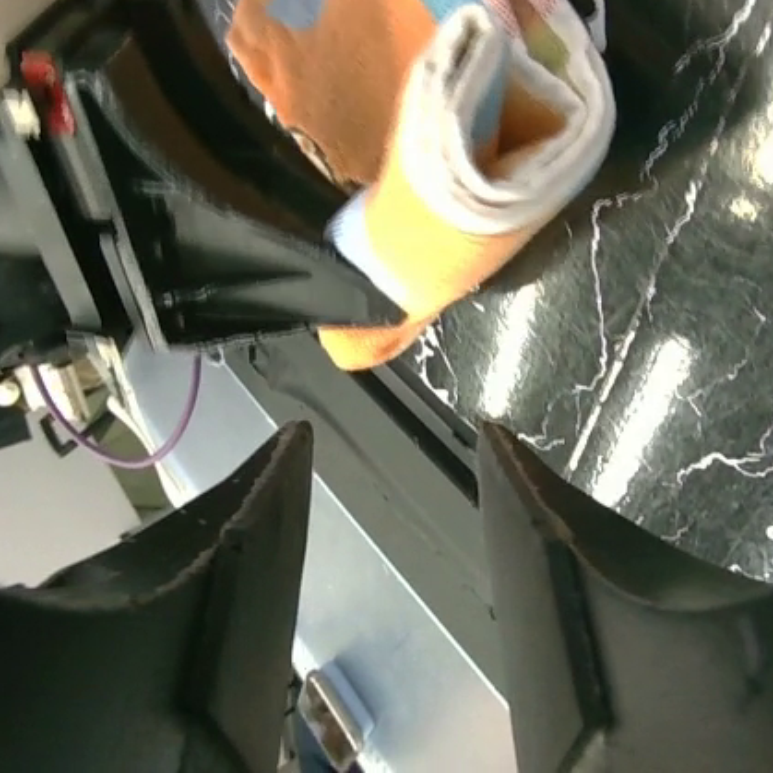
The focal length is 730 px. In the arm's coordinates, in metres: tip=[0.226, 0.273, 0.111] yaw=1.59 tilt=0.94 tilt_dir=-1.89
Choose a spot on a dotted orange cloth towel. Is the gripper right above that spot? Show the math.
Dotted orange cloth towel: pixel (404, 34)
Where the gripper would land: (677, 282)
Offset right in the picture ≈ -0.092 m
Offset up in the picture ≈ 0.053 m
Picture right, in the arm's axes = (cos(yaw), sin(yaw)) = (cos(1.59), sin(1.59)) = (-0.019, 1.000)
Picture up, in the arm's axes = (-sin(yaw), cos(yaw)) = (-1.000, -0.019)
Move = offset right * picture right + offset up * picture up = -0.092 * (-0.019, 1.000) + 0.053 * (-1.000, -0.019) = (-0.051, -0.093) m
New position = tip + move = (0.226, 0.273) + (-0.051, -0.093) = (0.175, 0.180) m
Distance to move = sqrt((-0.051)^2 + (-0.093)^2) = 0.106 m
Lined up (within 0.02 m)? 0.106 >= 0.02, so no
